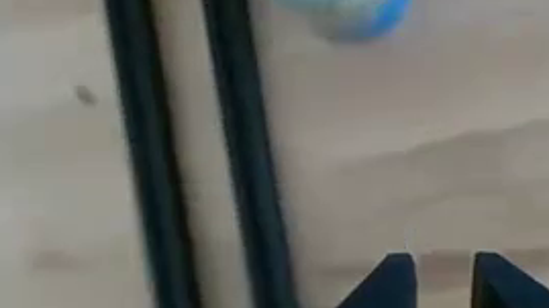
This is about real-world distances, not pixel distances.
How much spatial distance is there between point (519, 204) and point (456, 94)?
0.221 feet

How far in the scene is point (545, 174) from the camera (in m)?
0.330

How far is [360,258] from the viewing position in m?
0.358

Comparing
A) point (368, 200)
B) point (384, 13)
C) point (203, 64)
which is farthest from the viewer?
point (203, 64)

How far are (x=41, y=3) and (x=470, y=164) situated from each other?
0.266 m

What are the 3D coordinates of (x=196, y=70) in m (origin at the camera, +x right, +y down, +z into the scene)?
(-0.042, -0.047, 0.384)

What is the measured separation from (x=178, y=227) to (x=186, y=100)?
0.234 feet

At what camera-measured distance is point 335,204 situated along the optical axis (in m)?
0.362

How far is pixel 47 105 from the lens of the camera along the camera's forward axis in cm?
41.1

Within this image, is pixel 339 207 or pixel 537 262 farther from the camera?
pixel 339 207

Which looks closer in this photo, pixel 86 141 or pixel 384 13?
pixel 384 13

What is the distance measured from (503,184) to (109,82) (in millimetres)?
230

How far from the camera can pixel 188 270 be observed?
1.217 ft

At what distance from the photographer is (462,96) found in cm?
34.3

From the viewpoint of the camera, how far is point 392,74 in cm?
35.4

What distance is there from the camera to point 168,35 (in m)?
0.389

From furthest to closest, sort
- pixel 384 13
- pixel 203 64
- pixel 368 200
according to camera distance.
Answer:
pixel 203 64, pixel 368 200, pixel 384 13

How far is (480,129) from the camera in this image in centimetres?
34.0

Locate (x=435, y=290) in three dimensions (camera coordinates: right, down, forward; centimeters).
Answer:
(8.7, 7.4, 34.6)

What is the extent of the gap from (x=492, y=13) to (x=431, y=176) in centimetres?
9.3

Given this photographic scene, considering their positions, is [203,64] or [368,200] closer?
[368,200]

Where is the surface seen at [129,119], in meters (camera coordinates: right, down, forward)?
(-0.077, -0.019, 0.376)

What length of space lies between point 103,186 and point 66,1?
0.362 feet
